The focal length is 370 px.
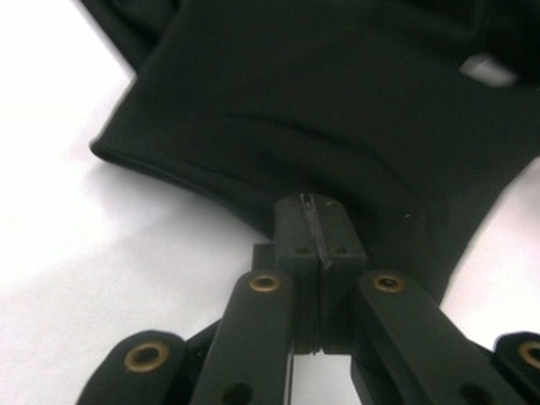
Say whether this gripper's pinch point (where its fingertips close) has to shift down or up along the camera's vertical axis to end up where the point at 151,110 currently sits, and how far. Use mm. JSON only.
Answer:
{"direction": "up", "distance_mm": 35}

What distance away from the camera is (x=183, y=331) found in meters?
0.106

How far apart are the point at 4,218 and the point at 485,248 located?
17.5 centimetres

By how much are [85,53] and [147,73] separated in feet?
0.122

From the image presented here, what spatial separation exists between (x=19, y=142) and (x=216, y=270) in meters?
0.072

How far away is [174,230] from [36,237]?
3.8 cm

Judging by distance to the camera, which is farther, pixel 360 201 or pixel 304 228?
pixel 360 201

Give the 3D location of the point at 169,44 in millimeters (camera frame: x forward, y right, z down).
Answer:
(120, -33, -52)

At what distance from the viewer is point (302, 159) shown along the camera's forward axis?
0.117m

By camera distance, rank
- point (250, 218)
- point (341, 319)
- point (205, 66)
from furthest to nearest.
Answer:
point (205, 66)
point (250, 218)
point (341, 319)

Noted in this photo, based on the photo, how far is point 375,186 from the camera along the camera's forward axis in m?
0.122

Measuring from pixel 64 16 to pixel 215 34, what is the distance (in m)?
0.056

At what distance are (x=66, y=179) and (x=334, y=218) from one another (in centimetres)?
8.2

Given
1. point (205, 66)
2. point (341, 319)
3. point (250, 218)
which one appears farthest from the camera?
point (205, 66)

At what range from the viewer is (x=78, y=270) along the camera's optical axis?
0.338 feet

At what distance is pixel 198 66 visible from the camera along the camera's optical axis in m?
0.123

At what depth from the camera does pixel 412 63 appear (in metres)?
0.164

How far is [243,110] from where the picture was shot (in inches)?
4.81

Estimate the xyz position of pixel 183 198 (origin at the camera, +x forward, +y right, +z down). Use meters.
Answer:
(0.108, -0.026, -0.001)

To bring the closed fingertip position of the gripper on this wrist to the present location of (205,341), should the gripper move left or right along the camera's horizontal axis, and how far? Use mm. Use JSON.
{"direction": "left", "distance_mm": 22}

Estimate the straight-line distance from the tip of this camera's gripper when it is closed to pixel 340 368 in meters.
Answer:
0.047

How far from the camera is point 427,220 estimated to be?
5.01 inches

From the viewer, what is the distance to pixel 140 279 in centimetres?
10.8

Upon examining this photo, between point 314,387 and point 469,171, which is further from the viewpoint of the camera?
point 469,171

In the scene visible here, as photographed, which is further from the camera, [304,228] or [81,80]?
[81,80]

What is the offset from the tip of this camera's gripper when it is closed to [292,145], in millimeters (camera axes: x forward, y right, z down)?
(6, -2, -26)

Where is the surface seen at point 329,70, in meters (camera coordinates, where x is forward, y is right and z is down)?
(0.147, 0.024, -0.053)
